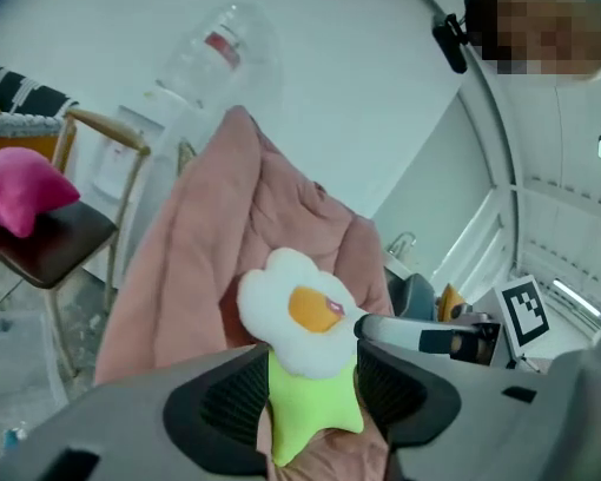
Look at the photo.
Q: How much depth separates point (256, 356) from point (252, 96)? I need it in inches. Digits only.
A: 24.0
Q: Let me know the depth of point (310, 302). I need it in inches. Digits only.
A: 14.3
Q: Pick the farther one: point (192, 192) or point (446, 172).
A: point (446, 172)
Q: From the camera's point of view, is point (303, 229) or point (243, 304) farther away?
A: point (303, 229)
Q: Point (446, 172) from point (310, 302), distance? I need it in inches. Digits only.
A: 68.3
